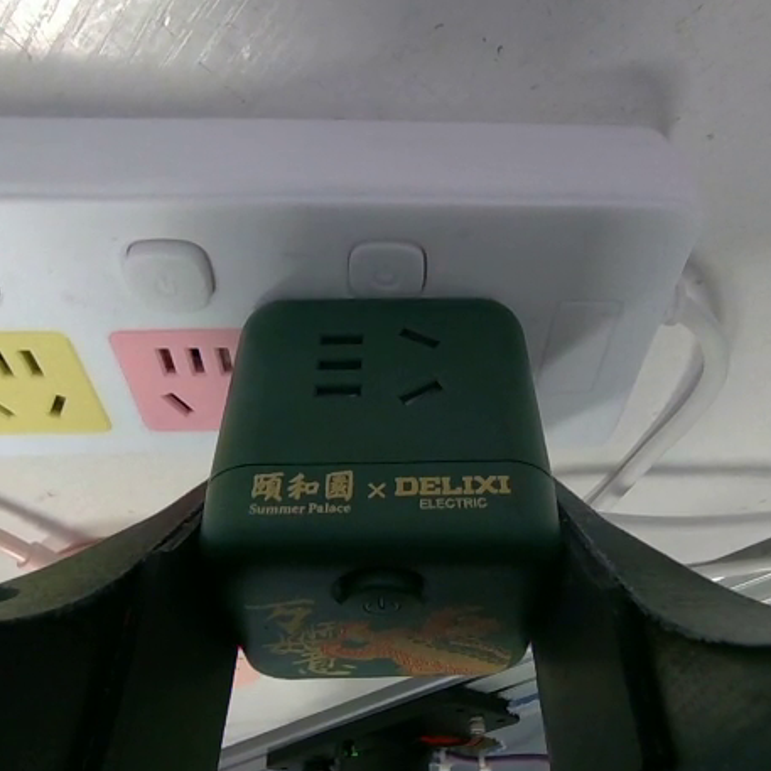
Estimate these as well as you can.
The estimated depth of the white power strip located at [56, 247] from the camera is 4.8 in.
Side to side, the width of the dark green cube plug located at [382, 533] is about 2.1 in.
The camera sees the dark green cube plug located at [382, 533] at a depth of 3.9 in.
